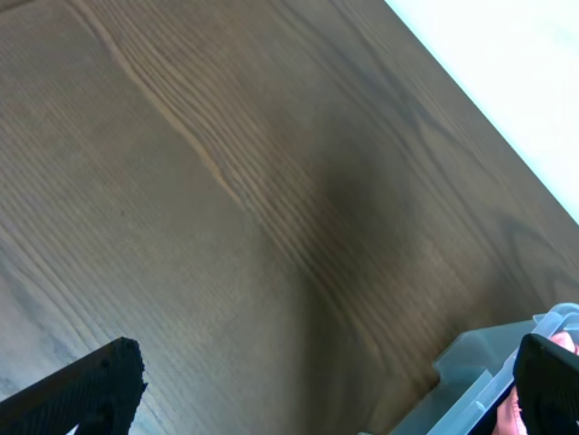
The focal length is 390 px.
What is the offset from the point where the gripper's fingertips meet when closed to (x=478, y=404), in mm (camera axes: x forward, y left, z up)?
(187, -136, -106)

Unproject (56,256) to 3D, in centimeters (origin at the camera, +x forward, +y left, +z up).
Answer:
(35.4, 20.2, -3.4)

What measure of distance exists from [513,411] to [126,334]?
0.33 m

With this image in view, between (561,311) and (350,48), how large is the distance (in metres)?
0.39

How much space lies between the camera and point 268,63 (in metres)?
0.47

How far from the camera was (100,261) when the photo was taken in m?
0.36

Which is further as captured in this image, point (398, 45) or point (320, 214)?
point (398, 45)

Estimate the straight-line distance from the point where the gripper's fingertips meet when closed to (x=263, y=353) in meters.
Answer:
0.30

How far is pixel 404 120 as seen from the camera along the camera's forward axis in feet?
1.64

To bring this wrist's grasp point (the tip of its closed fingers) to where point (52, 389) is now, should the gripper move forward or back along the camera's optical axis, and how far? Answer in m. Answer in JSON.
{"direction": "back", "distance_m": 0.022}

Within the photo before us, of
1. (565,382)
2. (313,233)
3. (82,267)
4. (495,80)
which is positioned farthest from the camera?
(495,80)

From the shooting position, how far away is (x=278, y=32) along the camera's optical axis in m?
0.48

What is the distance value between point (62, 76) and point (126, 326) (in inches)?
9.91

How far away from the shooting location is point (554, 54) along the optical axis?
43.0cm

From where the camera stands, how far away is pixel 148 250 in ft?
1.23

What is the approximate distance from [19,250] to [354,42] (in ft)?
1.44

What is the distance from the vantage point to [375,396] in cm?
39.0

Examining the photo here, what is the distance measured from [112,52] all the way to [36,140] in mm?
121

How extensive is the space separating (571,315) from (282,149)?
1.049ft

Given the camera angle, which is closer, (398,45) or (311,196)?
(311,196)

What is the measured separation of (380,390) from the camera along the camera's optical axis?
0.39 m

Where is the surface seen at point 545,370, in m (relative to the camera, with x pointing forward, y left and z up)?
(0.076, -0.053, -0.031)

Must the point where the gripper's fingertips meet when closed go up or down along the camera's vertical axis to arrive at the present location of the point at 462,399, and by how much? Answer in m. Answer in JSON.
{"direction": "down", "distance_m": 0.105}

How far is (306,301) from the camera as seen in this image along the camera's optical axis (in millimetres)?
399

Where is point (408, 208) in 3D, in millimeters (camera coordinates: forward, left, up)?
(462, -143, 11)

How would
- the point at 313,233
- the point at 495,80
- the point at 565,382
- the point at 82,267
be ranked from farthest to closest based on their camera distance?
the point at 495,80, the point at 313,233, the point at 82,267, the point at 565,382

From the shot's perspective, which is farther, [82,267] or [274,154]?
[274,154]
